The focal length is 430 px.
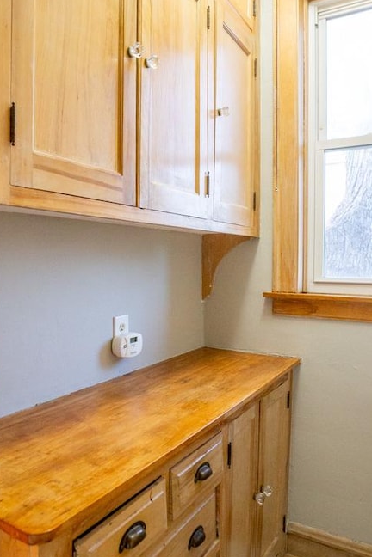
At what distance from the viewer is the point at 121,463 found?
0.86 metres

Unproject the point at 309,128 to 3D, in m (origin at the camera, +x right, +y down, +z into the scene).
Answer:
(0.53, -0.65, 1.90)

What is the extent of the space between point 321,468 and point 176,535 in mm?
1044

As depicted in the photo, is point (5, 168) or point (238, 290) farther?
point (238, 290)

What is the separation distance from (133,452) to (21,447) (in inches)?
9.7

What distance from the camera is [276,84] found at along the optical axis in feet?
6.14

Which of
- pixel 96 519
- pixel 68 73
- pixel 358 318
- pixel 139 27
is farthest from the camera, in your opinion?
pixel 358 318

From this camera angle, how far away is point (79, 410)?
115 centimetres

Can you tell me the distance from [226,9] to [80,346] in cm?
129

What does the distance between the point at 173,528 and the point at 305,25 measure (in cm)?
198

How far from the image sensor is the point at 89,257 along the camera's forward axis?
134 centimetres

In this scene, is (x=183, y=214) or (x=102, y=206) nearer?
(x=102, y=206)

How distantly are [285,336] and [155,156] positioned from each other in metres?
1.05

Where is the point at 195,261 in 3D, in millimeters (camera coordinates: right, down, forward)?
(38, -76, 1954)

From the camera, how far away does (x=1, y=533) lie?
2.27 ft

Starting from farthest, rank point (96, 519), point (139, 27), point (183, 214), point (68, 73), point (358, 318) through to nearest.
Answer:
point (358, 318)
point (183, 214)
point (139, 27)
point (68, 73)
point (96, 519)

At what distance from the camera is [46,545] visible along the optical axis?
66cm

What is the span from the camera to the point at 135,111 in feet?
3.57

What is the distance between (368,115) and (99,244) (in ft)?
4.14

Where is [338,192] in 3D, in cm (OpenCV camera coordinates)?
(65, -37, 189)

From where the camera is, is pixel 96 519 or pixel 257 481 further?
pixel 257 481

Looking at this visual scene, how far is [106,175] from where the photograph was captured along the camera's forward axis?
100 centimetres

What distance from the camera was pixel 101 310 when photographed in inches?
54.7
